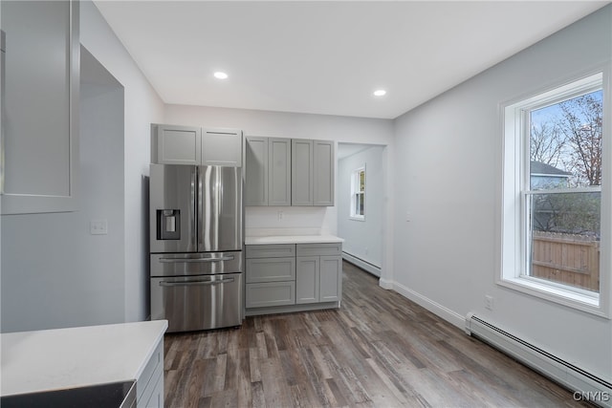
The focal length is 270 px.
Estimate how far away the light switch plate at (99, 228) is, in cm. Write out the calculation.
Edges: (90, 227), (107, 227)
True size ~ 14.2 cm
Apparent size = 107 - 90 = 17 px
Depth = focal length * true size / apparent size = 270 * 14.2 / 17 = 225.5 cm
